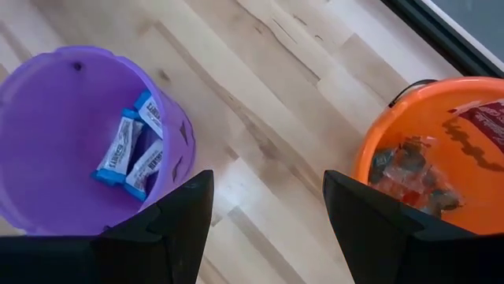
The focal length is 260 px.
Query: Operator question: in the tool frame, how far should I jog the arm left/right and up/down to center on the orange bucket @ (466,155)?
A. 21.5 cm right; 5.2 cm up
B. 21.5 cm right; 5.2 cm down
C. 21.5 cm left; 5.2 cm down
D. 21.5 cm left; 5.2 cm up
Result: B.
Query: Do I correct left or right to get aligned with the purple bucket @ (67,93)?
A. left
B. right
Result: A.
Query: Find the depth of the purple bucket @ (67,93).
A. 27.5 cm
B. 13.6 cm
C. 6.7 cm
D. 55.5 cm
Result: A.
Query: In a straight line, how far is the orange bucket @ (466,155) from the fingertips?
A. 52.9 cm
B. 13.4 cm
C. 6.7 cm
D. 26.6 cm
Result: D.
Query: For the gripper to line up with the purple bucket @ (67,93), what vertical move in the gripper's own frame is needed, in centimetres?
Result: 0.6 cm up
